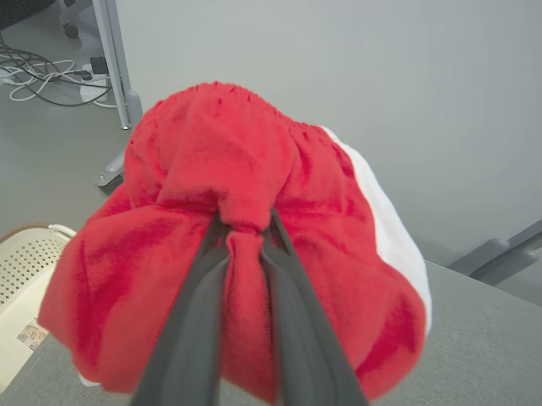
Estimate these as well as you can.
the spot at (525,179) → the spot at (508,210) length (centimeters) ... 8.1
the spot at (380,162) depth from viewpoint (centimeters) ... 58.7
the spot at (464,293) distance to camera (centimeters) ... 37.4
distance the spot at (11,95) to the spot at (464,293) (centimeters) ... 152.2
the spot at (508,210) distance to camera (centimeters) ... 55.9
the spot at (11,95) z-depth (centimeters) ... 98.2
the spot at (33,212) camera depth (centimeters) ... 72.7
